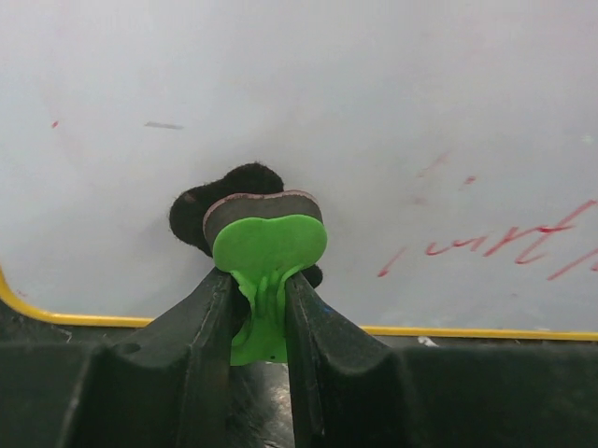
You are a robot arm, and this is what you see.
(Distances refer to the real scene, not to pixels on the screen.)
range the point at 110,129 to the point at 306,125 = 6 cm
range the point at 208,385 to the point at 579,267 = 19 cm
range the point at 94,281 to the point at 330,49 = 12 cm
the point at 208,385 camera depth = 9 cm
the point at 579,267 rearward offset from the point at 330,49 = 9 cm
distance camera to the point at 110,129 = 12 cm
